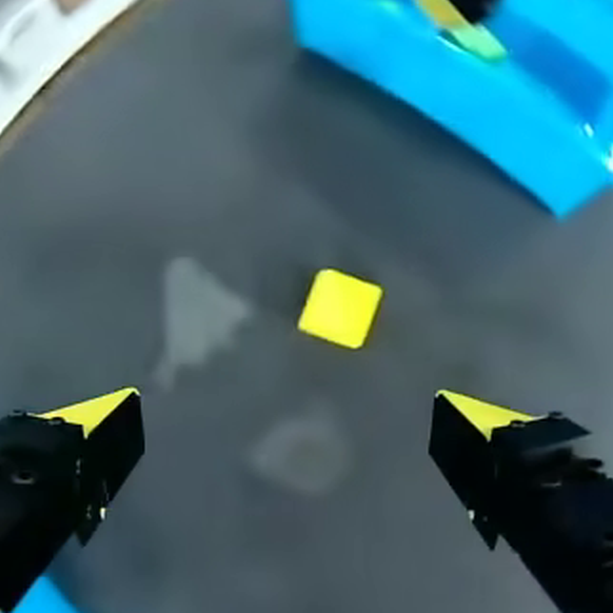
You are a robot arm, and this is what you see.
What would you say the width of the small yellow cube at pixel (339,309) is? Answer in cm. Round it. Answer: 3
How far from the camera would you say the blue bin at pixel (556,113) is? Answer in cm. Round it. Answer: 15
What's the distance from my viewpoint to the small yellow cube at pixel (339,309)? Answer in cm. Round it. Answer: 19
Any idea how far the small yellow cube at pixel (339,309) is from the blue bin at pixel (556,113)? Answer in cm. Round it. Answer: 14
